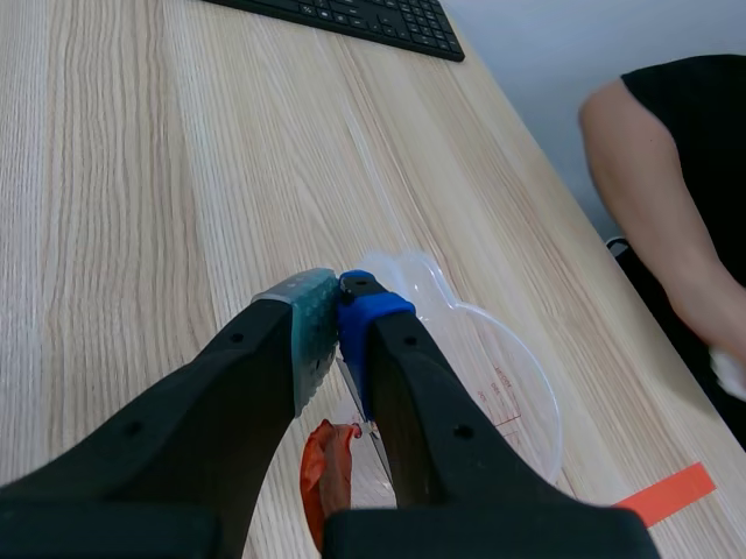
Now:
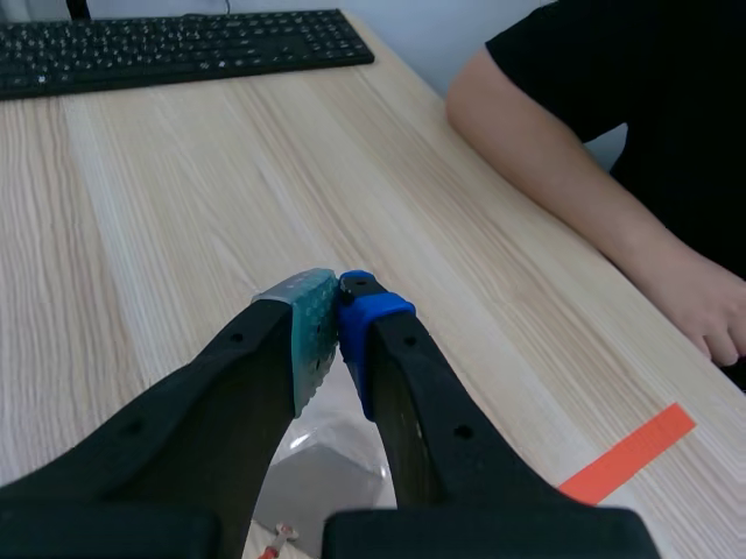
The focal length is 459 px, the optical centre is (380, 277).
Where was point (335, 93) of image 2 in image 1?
[425, 79]
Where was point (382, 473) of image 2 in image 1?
hidden
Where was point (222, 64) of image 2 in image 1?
[324, 14]
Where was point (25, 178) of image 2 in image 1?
[113, 60]
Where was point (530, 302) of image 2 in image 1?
[583, 331]
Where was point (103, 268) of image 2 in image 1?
[183, 175]
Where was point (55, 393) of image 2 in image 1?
[119, 287]
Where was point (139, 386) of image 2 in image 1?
[207, 308]
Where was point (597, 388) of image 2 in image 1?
[634, 429]
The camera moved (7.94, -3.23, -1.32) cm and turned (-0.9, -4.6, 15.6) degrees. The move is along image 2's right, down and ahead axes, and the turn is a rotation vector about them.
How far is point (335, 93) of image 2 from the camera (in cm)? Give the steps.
Match in image 1: (425, 79)
Lens distortion: small
Corrected for the turn = (425, 79) rotated by (0.9, 4.6, -15.6) degrees = (406, 59)
Shift in x = 406 − 335 = 71 px
Pixels from centre = 406 − 380 = 26 px
Depth = (focal length × move right − pixels from centre × move ahead) ÷ shift = (459 × 7.94 − 26 × (-1.32)) ÷ 71 = (3644.46 − (-34.32)) ÷ 71 = 3678.78 ÷ 71 = 51.8 cm
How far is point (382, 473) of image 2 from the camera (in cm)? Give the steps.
Match in image 1: hidden, so can't triangulate
Depth ≈ 27.1 cm
